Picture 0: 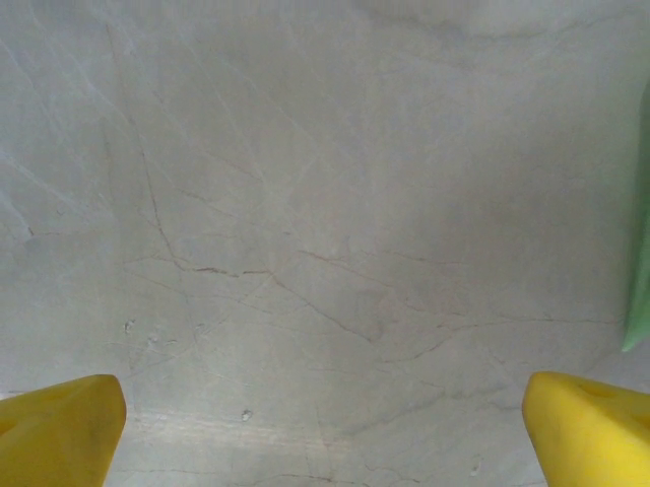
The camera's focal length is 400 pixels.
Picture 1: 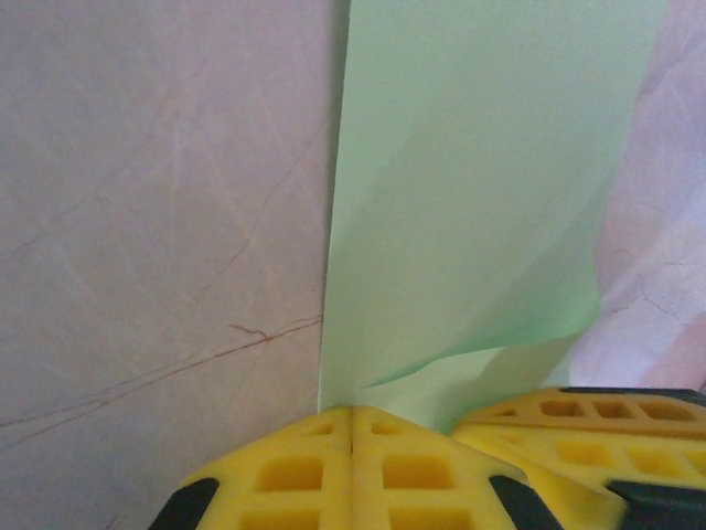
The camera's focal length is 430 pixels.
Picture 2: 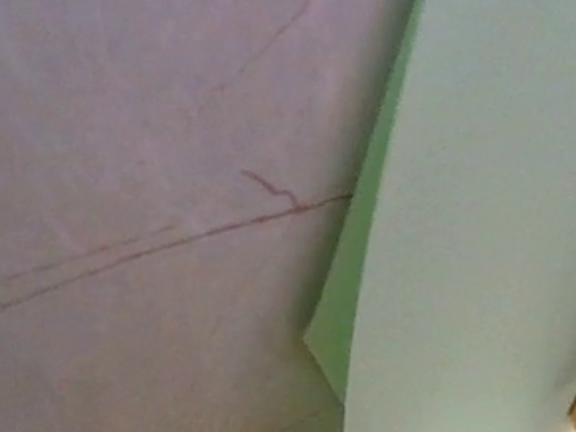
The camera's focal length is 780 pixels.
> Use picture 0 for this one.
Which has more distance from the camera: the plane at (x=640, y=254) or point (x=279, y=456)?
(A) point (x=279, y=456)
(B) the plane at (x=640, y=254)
B
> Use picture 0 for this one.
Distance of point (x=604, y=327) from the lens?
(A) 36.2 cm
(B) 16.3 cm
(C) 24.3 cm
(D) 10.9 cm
C
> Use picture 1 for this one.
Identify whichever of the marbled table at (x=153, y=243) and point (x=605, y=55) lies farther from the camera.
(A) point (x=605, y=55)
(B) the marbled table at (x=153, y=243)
A
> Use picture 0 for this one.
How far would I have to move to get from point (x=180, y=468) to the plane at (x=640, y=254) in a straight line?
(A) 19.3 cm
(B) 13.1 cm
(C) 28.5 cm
C
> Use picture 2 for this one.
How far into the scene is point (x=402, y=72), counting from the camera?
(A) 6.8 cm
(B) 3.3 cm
A
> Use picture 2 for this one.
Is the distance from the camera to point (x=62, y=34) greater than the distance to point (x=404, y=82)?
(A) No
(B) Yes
A
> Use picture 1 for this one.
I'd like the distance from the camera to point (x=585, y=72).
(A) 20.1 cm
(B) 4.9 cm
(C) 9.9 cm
C
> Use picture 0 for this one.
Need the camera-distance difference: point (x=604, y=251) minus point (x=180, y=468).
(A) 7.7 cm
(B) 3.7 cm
A
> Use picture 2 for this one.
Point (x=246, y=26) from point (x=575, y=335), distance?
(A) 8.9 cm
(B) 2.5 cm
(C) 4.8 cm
A
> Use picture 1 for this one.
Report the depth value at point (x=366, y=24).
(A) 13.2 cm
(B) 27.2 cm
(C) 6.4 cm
C
